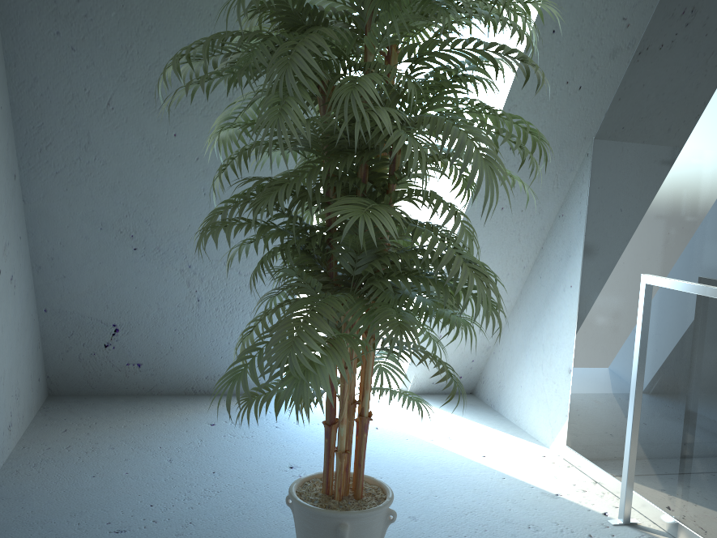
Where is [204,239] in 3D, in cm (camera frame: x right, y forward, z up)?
(-38, 178, 7)

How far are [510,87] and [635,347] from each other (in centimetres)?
107

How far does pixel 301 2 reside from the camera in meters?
1.77

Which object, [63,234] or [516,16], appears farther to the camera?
[63,234]

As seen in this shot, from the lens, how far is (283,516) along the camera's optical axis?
7.77 feet

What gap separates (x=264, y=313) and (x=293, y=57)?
0.77 m

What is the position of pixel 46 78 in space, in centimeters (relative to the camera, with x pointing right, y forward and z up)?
(-105, 244, 65)

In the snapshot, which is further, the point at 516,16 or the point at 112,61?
the point at 112,61

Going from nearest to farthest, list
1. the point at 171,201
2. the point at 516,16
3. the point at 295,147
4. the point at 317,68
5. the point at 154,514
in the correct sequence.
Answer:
the point at 317,68 → the point at 295,147 → the point at 516,16 → the point at 154,514 → the point at 171,201

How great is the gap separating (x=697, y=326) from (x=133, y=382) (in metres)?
2.56

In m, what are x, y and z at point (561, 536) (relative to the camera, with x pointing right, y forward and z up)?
(0.66, 2.34, -0.87)

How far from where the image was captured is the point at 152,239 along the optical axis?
2975 mm

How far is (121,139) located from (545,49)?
160 cm

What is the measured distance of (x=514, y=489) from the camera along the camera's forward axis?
2.71m

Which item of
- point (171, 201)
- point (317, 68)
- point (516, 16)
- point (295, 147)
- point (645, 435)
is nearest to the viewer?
point (317, 68)

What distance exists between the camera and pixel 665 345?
2.47 meters

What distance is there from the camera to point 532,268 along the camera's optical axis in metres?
3.42

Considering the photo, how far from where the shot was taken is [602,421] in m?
2.82

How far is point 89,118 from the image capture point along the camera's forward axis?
2.56 m

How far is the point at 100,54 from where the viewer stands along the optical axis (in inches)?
94.8

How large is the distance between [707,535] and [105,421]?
2410mm

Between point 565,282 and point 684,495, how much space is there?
1049 millimetres
